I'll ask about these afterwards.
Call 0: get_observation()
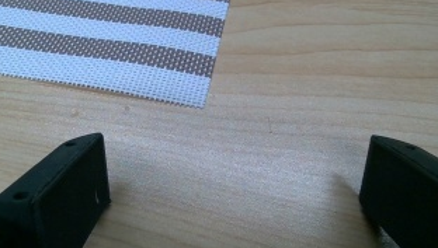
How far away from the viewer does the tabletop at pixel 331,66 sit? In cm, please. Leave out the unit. 13.0
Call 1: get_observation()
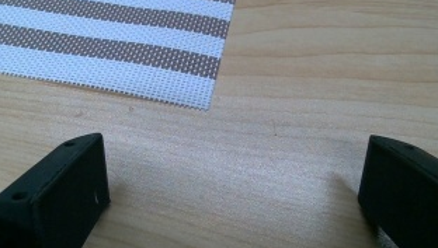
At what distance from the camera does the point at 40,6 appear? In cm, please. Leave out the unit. 14.1
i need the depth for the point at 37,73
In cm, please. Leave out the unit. 12.2
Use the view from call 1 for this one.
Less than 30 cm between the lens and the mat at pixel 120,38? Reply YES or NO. YES
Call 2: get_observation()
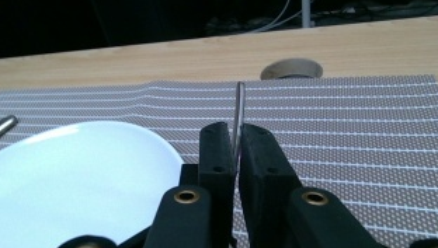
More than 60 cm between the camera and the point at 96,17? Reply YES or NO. YES
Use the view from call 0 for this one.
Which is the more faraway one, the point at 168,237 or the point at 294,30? point at 294,30
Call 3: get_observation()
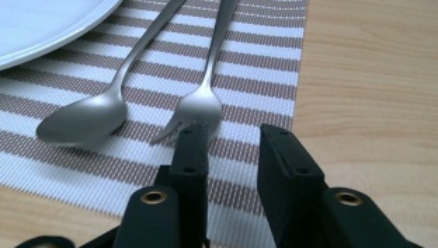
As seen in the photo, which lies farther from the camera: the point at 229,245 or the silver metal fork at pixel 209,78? silver metal fork at pixel 209,78
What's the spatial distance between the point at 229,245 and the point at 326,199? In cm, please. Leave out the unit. 5.7
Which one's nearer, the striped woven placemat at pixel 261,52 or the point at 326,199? point at 326,199
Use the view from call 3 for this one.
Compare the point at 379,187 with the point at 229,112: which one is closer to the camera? point at 379,187
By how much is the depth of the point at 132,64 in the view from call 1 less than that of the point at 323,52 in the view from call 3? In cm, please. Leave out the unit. 6.5
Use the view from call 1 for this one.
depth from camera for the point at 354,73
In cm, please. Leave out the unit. 12.9
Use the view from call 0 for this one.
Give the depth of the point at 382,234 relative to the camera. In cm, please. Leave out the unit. 9.7
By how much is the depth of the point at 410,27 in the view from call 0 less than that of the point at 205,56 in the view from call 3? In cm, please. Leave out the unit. 4.4
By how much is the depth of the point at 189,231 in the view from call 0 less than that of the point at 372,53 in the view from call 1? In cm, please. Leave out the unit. 3.9
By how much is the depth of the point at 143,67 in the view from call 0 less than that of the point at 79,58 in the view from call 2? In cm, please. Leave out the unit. 26.2
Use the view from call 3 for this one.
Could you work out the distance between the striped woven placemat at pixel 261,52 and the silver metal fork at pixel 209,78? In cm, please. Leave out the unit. 4.1
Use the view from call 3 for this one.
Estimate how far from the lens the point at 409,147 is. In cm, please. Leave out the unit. 14.5
